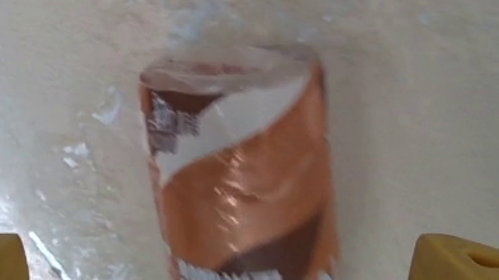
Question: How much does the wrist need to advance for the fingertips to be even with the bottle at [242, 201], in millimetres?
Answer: Approximately 41mm.

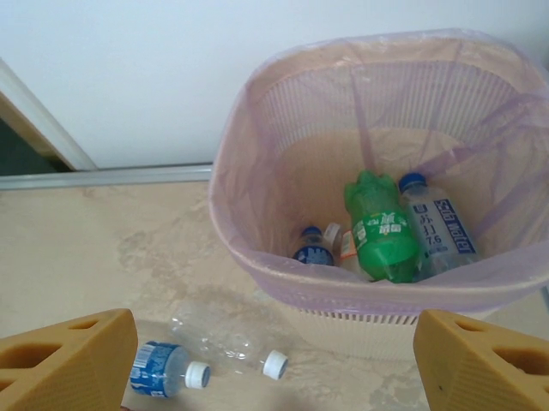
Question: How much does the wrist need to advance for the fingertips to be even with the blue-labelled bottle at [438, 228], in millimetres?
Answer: Approximately 232mm.

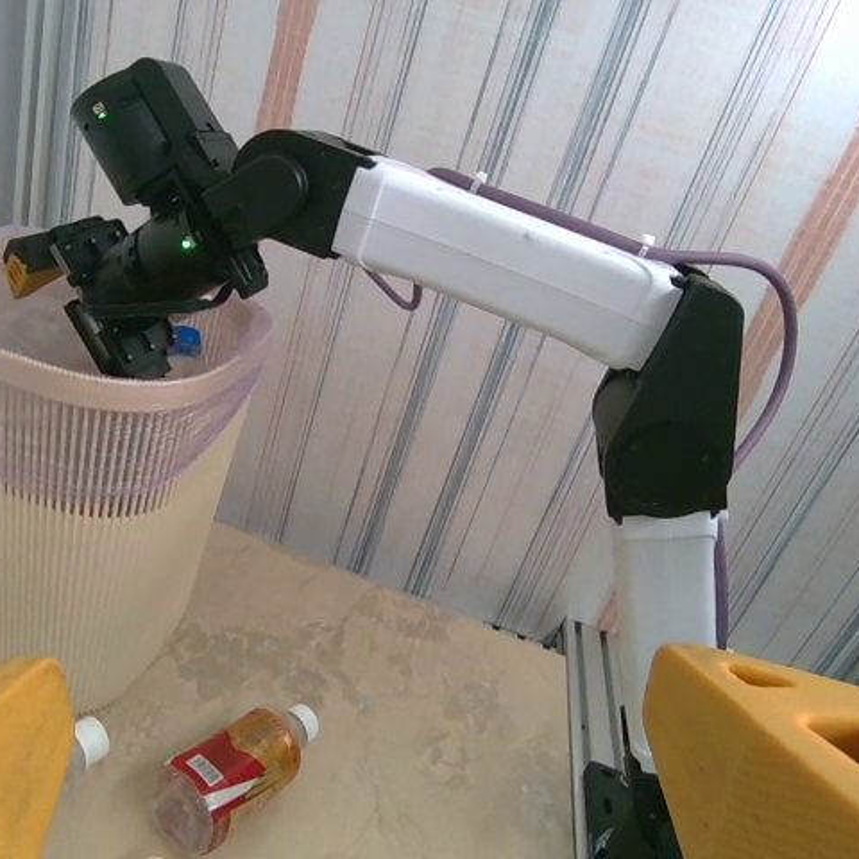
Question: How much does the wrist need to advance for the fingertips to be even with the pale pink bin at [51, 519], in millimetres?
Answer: Approximately 299mm.

